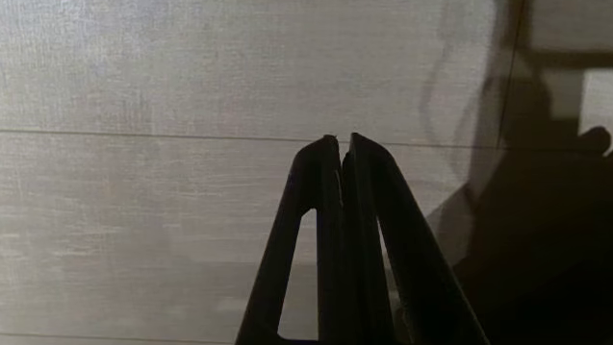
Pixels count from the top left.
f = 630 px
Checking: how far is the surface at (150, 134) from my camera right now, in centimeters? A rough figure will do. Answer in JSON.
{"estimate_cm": 49}
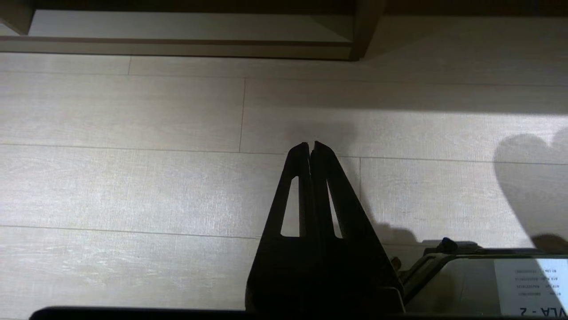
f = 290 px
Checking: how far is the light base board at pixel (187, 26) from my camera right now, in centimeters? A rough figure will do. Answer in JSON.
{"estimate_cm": 69}
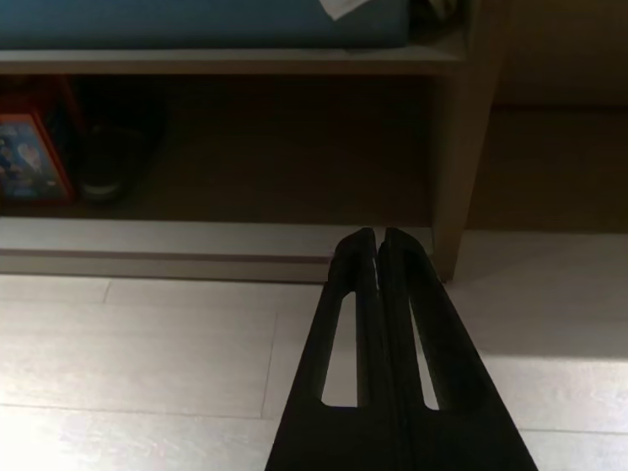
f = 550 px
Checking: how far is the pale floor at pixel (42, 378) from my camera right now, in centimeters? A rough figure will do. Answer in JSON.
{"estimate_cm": 88}
